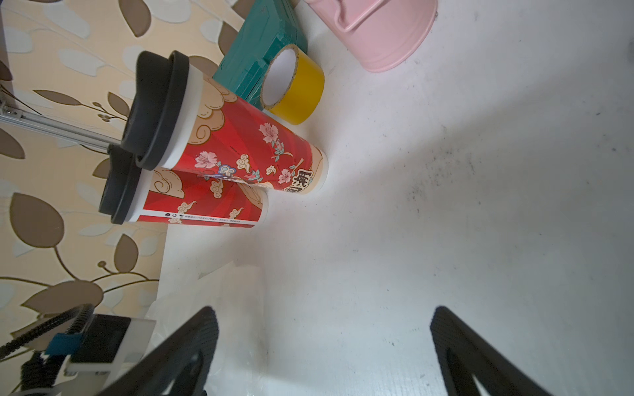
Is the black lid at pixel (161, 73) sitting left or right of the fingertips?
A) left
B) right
A
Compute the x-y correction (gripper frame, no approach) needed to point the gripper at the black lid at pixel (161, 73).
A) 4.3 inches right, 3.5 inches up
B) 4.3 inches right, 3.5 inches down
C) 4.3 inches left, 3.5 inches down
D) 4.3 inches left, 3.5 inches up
D
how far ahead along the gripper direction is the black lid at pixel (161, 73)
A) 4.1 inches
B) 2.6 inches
A
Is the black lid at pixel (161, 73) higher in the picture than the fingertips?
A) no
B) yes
B
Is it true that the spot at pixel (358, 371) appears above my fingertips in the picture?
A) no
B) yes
A
